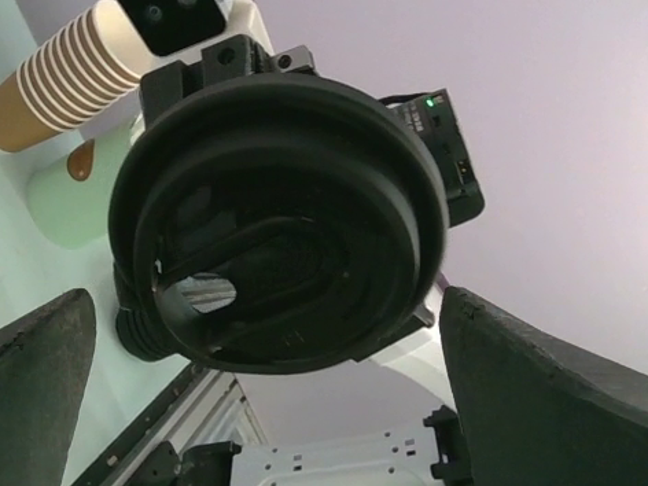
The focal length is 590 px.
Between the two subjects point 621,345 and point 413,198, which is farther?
point 621,345

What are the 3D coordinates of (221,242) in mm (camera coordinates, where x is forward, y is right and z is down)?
(142, -25, 0)

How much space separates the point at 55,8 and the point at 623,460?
937 millimetres

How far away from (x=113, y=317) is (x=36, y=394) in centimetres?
64.2

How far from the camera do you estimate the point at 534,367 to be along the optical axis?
99 mm

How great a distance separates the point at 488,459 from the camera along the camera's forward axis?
121 millimetres

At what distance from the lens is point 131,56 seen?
0.561 m

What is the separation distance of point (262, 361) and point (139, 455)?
1.910ft

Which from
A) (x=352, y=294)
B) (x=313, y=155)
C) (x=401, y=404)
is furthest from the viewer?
(x=401, y=404)

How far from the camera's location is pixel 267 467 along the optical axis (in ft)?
1.823

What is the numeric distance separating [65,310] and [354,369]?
2.529 feet

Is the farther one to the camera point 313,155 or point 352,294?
point 352,294

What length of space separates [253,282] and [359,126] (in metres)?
0.047

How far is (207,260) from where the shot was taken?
5.64 inches

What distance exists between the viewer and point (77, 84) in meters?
0.562

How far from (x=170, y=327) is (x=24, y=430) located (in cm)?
5.0

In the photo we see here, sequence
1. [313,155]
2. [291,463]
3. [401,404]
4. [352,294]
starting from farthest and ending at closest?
[401,404]
[291,463]
[352,294]
[313,155]

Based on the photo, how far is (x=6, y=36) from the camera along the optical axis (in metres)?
0.711

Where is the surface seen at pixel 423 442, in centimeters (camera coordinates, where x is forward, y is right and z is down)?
(52.4, 8.4, 17.3)

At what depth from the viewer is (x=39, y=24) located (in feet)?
2.734

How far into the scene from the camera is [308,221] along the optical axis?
5.47 inches

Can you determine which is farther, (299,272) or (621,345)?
(621,345)

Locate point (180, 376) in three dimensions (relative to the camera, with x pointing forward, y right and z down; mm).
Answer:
(811, -202, 186)
